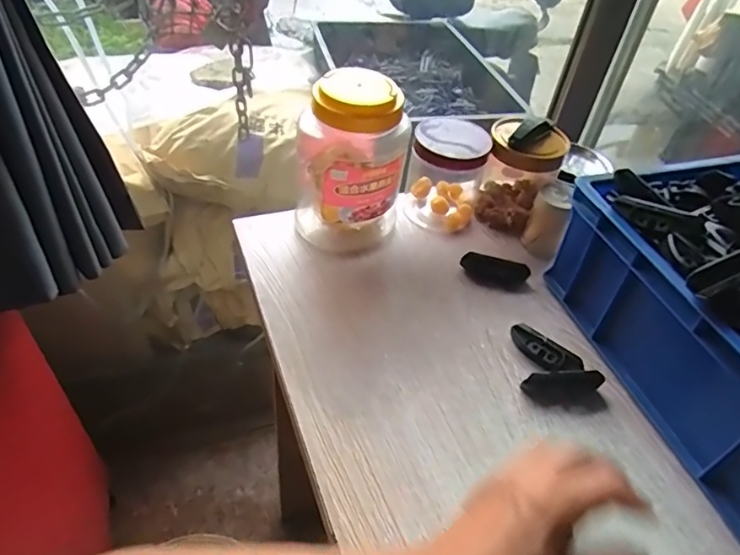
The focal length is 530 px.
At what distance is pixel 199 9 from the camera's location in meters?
1.400

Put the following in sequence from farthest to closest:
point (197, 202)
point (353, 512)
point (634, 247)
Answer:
point (197, 202)
point (634, 247)
point (353, 512)

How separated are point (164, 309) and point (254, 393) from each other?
282mm

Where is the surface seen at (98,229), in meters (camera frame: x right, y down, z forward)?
(-0.338, -0.059, 0.659)

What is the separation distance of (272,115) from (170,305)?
49.0 cm

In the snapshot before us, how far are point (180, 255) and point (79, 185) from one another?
0.580 meters

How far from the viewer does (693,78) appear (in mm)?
2397

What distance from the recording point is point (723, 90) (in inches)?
71.48

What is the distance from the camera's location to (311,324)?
1.645 feet

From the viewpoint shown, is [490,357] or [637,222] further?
[490,357]

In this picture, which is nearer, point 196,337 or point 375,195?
point 375,195

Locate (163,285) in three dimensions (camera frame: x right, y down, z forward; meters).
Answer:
(-0.467, 0.018, 1.196)

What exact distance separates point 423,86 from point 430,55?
0.208m

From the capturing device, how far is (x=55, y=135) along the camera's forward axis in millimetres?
567

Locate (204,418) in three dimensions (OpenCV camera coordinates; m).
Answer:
(-0.362, 0.309, 1.159)

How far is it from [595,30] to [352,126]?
487 mm

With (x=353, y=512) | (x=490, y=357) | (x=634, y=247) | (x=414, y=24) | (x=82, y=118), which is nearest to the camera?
(x=353, y=512)

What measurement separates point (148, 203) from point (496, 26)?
141.7 cm

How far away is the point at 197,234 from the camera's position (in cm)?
118.4

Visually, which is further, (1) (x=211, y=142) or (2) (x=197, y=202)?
(2) (x=197, y=202)

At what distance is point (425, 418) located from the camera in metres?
0.444

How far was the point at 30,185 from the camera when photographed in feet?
1.881

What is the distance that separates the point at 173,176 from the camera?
0.995 m
